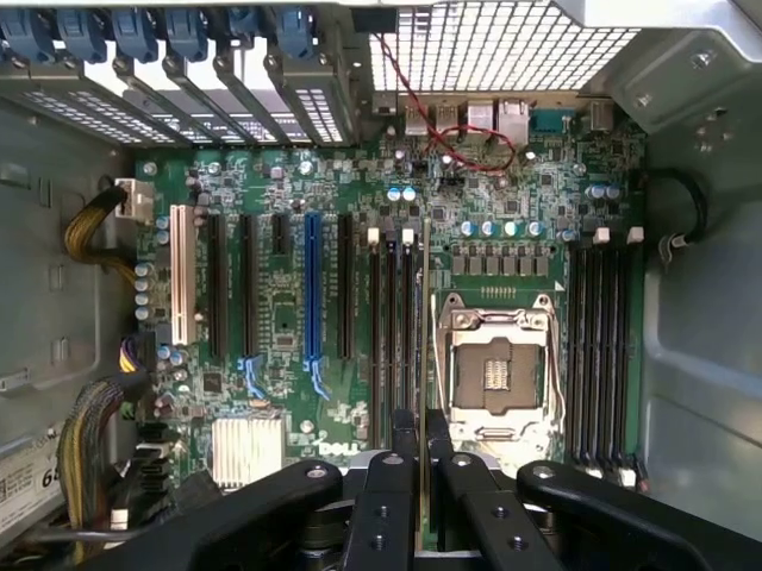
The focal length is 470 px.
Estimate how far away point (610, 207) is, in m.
0.290
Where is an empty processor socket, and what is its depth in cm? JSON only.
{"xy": [494, 369], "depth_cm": 29.5}
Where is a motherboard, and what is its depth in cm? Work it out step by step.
Pixel: (286, 321)
Edge pixels: (136, 314), (640, 286)
Span in the image = √((640 - 136)² + (314 - 286)²) = 505 px
Real span ≈ 31.6 cm
Distance from the camera = focal length · real span / span in the image = 470 · 31.6 / 505 = 29.4 cm
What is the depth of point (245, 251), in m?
0.290
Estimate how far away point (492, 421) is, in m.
0.295
